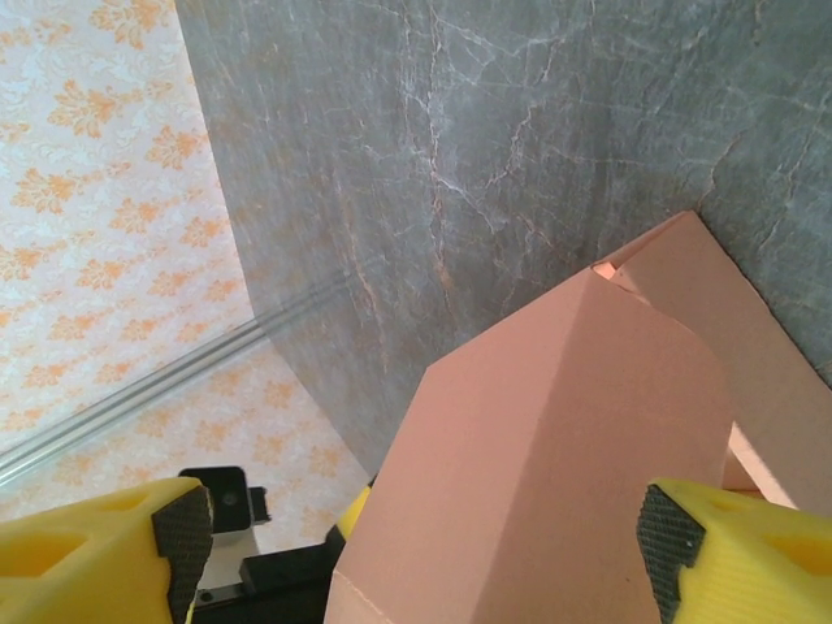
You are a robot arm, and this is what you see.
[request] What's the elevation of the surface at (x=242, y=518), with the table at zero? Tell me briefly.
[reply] It's 155mm up.
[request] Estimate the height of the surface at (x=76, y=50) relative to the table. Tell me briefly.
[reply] It's 82mm up.
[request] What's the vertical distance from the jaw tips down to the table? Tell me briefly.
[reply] The tips are 118mm up.
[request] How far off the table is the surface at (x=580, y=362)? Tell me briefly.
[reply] It's 64mm up.
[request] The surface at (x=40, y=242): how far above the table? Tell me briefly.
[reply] Its height is 188mm.
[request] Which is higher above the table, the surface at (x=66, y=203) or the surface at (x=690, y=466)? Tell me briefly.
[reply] It's the surface at (x=66, y=203).
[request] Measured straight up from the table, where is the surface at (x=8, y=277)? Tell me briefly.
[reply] Its height is 233mm.
